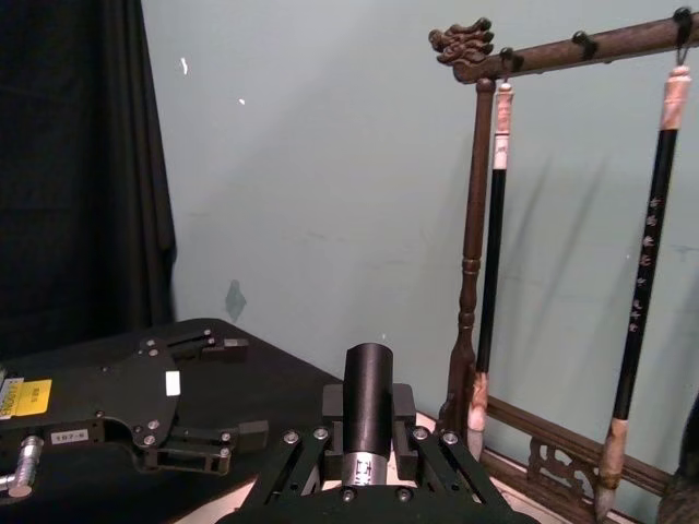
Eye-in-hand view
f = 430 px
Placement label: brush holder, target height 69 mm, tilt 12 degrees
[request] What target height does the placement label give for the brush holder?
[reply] The label gives a target height of 69 mm.
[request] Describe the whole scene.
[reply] Two calligraphy-style brushes with black handles hang from a carved dark wooden rack on the right, against a pale blue-green wall. A black gripper in the foreground holds a dark cylinder with a pale band near its base. On the left, a second black robotic gripper with a yellow label is in front of a dark surface and a black curtain.
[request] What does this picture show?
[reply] A gripper holds a black cylinder in front of a carved wooden rack with hanging brushes, while another robotic gripper sits to the left.
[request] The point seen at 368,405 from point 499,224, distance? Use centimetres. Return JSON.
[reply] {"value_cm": 15.7}
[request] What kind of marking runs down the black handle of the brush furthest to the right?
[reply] Light-coloured Chinese-style characters
